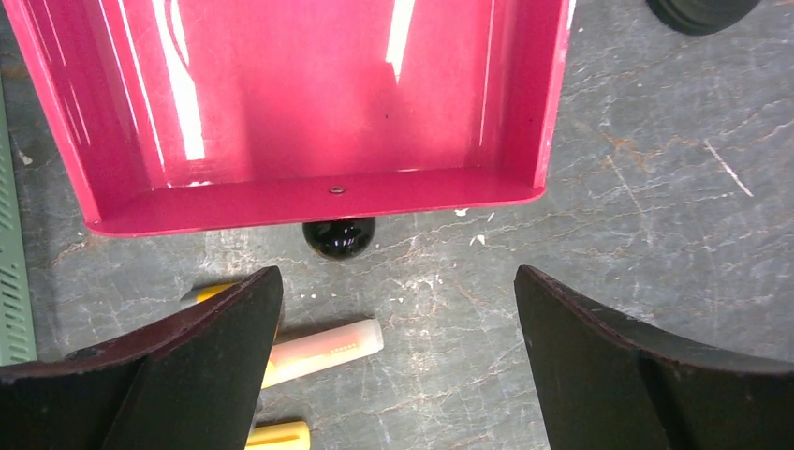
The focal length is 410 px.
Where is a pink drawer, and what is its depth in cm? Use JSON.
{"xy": [309, 103], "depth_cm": 16.6}
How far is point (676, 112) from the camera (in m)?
0.311
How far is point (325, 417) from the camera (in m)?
0.290
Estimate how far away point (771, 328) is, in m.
0.361
